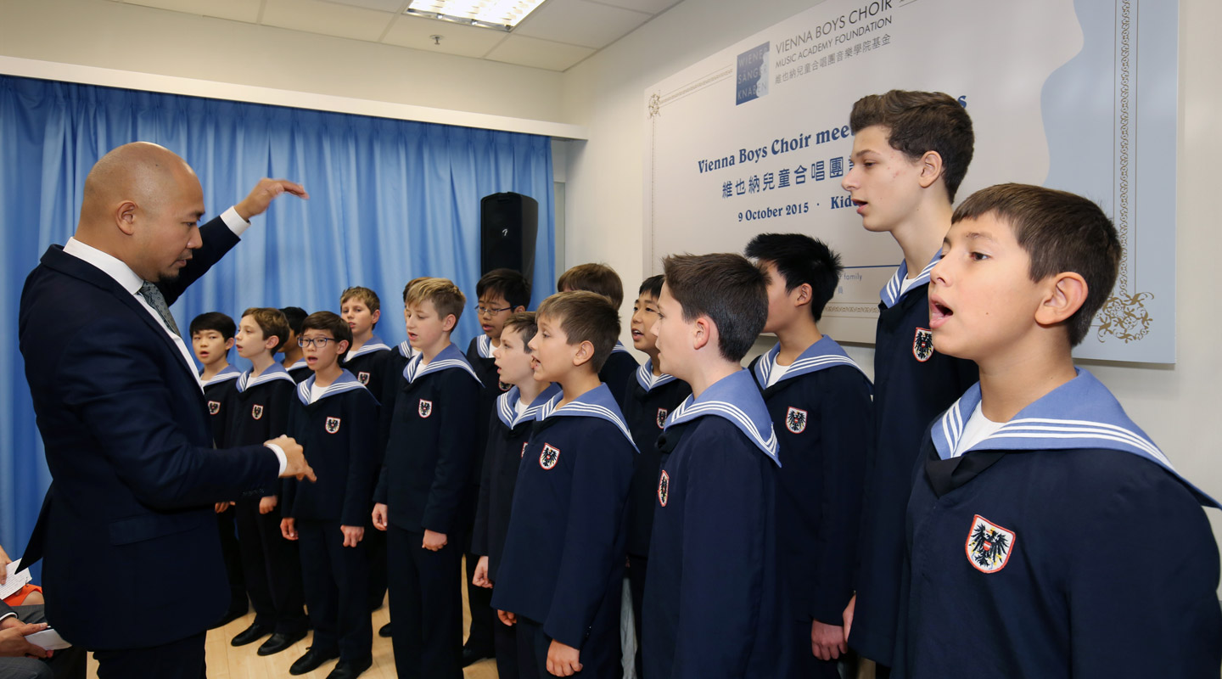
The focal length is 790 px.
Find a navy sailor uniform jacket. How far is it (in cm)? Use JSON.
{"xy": [568, 517], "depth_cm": 183.9}
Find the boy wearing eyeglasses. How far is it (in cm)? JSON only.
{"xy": [480, 356], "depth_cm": 326.1}
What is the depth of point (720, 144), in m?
3.180
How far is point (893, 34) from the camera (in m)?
2.406
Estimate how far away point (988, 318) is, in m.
1.152
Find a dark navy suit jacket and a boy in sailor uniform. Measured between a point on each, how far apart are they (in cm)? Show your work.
Dark navy suit jacket: at (125, 461), depth ≈ 152.0 cm
Boy in sailor uniform: at (905, 354), depth ≈ 150.9 cm
Difference in the image plane ≈ 151.1 cm
Depth difference = 152.0 − 150.9 = 1.1 cm
Straight-line distance = √(difference in the image plane² + depth difference²) = √(151.1² + 1.1²) = 151.1 cm
